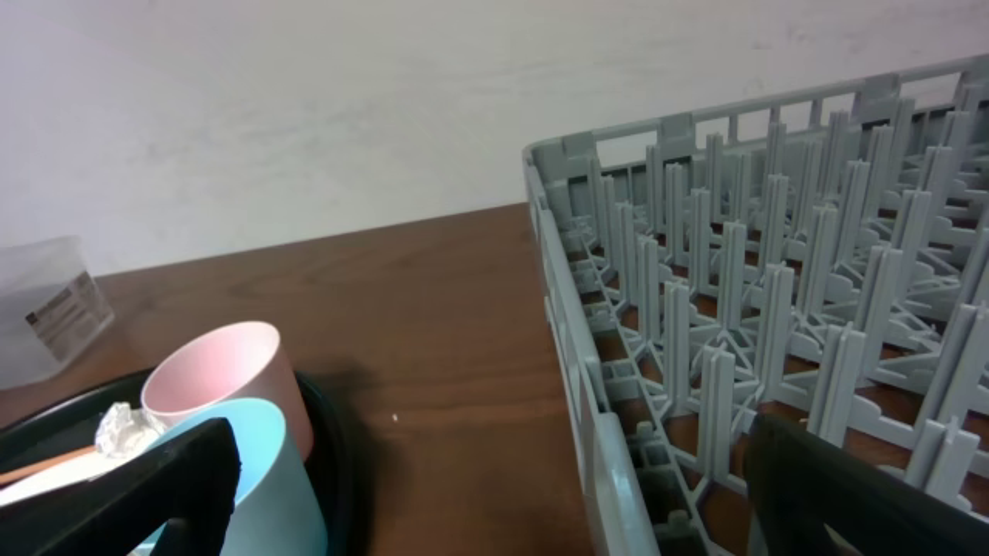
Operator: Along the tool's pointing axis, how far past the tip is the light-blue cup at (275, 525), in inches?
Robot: 2.9 inches ahead.
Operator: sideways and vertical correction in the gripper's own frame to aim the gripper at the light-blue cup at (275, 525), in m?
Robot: Shift 0.091 metres left and 0.112 metres down.
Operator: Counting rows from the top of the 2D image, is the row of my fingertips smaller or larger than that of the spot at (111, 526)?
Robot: The row number is smaller for the fingertips.
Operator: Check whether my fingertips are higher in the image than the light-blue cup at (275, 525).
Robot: Yes.
